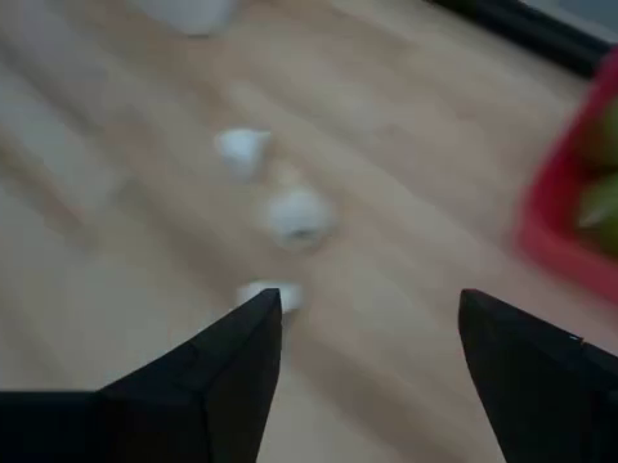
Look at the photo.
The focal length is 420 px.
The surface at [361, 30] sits 33 cm from the camera.
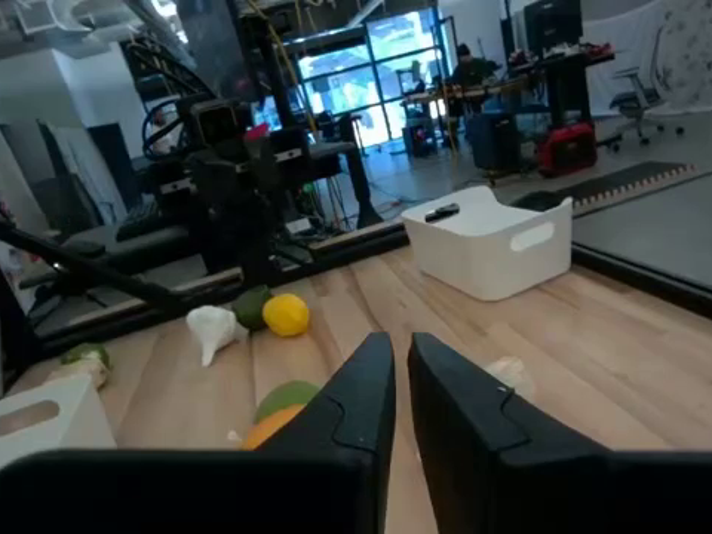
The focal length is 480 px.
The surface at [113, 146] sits 438 cm from the camera.
